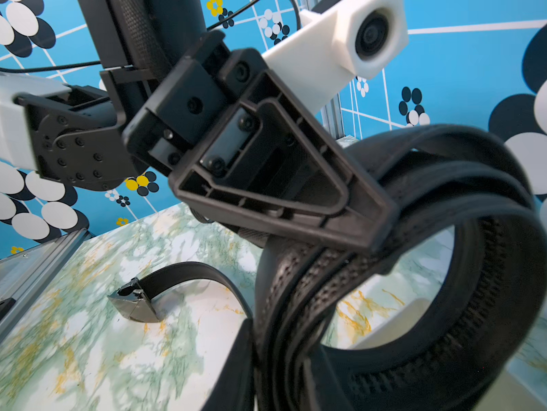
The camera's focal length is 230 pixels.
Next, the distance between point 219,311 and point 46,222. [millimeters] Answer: 587 mm
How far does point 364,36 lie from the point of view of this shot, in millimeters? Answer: 112 mm
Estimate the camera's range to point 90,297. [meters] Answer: 0.371 m
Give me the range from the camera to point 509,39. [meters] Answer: 0.206 m
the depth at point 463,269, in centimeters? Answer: 11.1 cm
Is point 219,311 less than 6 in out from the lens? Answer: No
